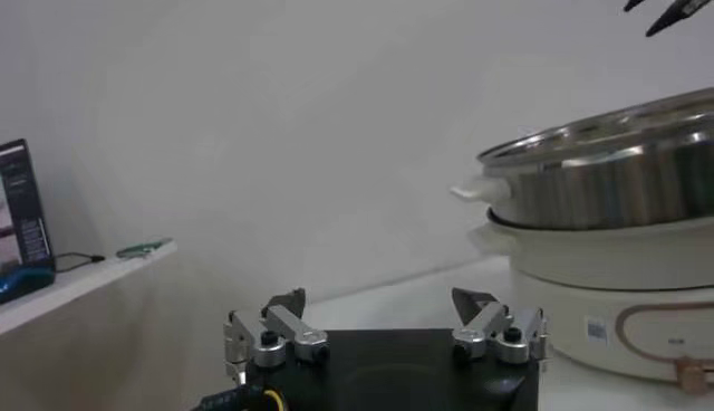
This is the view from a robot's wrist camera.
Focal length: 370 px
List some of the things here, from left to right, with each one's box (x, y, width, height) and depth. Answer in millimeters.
- black computer monitor: [0, 140, 55, 137]; 680 mm
- stainless steel steamer pot: [452, 88, 262, 142]; 274 mm
- white electric cooker: [452, 89, 262, 304]; 302 mm

